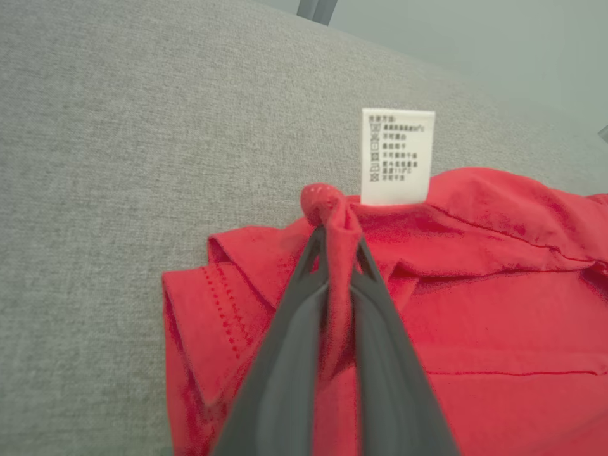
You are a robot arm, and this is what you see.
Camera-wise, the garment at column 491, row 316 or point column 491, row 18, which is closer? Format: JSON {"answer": "garment at column 491, row 316"}
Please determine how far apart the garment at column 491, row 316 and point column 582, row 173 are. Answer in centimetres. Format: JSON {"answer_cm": 26.6}
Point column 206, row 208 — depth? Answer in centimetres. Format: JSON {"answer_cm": 13.1}
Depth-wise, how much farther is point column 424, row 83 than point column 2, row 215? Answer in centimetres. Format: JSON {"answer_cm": 16.6}
